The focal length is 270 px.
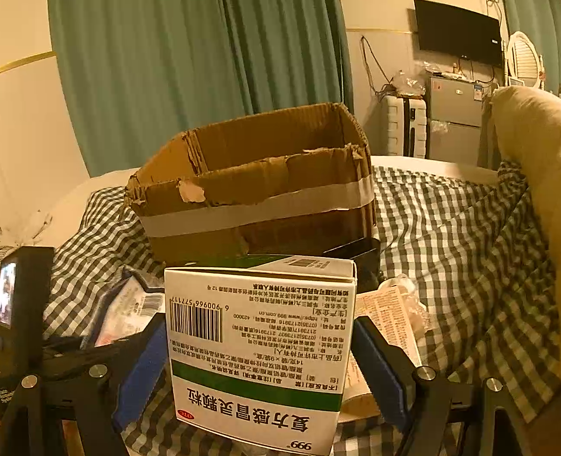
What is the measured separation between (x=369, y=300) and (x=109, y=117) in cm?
117.1

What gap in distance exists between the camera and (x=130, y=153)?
1033mm

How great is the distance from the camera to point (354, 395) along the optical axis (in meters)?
0.144

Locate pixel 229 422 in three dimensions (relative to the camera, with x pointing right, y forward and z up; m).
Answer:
(-0.020, 0.086, -0.079)

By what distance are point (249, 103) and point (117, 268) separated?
5.981 ft

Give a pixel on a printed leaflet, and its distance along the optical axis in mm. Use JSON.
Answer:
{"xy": [388, 314], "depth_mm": 192}

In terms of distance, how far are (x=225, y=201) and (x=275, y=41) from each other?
1.891m

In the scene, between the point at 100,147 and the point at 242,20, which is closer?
the point at 100,147

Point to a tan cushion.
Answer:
(556, 215)

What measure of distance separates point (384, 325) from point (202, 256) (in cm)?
21.0

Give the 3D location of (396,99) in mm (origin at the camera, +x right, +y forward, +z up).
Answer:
(718, 1383, 795)

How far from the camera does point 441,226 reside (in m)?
0.311

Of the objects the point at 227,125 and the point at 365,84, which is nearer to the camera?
the point at 227,125

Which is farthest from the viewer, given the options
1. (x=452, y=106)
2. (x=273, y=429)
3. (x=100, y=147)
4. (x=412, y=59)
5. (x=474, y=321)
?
(x=412, y=59)

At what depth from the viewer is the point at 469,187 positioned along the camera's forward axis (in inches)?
13.79

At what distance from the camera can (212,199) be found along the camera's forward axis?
245 millimetres

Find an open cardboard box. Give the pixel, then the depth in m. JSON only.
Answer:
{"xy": [254, 198], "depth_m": 0.247}

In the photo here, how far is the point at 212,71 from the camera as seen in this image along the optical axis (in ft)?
4.869

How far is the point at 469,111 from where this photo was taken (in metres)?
1.258

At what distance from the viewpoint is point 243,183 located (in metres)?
0.235
